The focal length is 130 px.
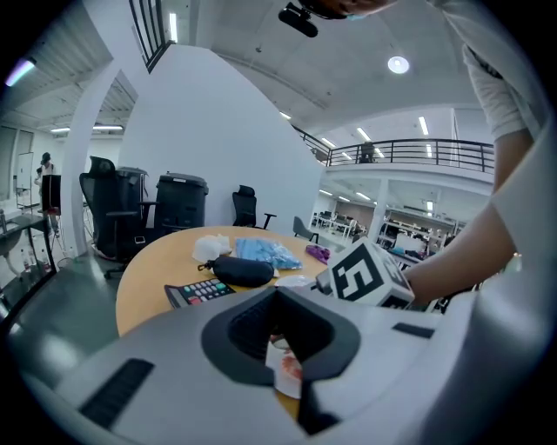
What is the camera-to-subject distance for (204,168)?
1.708 m

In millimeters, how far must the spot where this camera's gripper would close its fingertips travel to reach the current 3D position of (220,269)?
256

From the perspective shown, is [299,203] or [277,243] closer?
[277,243]

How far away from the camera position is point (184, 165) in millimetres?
1547

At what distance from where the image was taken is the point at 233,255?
18.02 inches

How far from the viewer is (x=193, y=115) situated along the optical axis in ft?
4.593

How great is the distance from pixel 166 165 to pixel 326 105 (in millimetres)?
4832

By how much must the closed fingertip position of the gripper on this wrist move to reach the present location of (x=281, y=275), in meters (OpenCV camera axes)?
(0.005, 0.129, 0.310)

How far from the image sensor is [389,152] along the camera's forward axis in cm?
292.2

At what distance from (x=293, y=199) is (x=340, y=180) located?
254.8 cm

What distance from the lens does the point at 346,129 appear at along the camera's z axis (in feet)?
12.092

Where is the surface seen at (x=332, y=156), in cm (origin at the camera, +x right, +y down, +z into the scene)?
(210.5, -252.0, 447.2)

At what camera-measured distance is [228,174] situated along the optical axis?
194.3 centimetres

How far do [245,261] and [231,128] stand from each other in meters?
2.239

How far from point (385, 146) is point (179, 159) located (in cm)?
527.1

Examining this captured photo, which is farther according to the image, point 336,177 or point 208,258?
point 336,177

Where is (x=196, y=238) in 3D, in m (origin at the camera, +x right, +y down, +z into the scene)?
(-0.363, 0.075, 0.529)

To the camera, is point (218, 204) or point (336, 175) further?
point (336, 175)

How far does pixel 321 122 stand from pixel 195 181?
455.1cm

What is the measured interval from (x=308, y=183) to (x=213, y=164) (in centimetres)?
213.1

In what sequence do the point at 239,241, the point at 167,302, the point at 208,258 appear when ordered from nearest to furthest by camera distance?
the point at 167,302 < the point at 208,258 < the point at 239,241

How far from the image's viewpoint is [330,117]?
3.537 m

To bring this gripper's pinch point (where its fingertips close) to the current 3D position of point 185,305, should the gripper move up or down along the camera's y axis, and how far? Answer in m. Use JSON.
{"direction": "down", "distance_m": 0.093}

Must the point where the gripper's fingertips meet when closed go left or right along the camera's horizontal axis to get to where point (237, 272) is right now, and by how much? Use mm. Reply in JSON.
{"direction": "left", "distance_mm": 110}

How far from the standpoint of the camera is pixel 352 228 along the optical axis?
4.867 meters

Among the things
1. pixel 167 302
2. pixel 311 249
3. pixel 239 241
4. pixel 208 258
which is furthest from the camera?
pixel 311 249

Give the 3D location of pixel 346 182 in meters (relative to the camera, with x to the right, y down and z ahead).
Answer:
(2.492, -1.440, 4.298)
